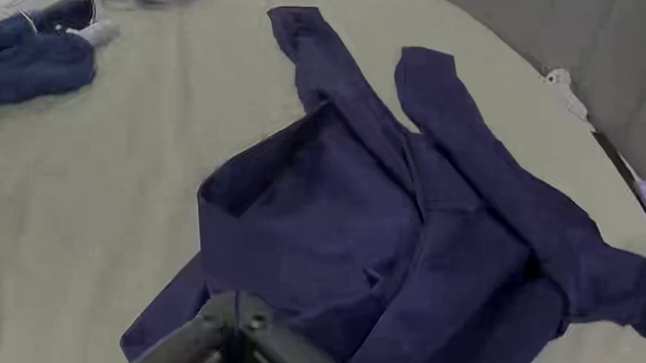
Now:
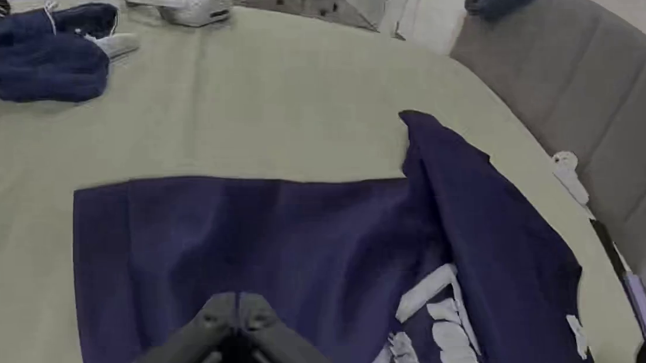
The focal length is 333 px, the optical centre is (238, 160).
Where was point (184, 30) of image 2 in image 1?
[162, 8]
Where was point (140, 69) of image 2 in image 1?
[125, 52]
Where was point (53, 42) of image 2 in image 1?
[36, 42]
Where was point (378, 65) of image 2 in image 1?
[359, 11]
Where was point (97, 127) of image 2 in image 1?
[93, 112]
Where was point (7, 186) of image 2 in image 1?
[16, 184]
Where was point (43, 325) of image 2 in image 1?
[71, 305]
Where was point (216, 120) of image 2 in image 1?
[207, 85]
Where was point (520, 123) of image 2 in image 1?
[509, 50]
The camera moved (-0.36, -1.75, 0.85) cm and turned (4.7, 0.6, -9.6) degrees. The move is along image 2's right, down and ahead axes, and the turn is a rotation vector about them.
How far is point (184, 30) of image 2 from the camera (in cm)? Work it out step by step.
In image 1: (162, 8)
Lens distortion: too large to triangulate
Depth ≈ 68.4 cm
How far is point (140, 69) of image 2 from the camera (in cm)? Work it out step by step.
In image 1: (125, 52)
Lens distortion: too large to triangulate
Depth ≈ 52.0 cm
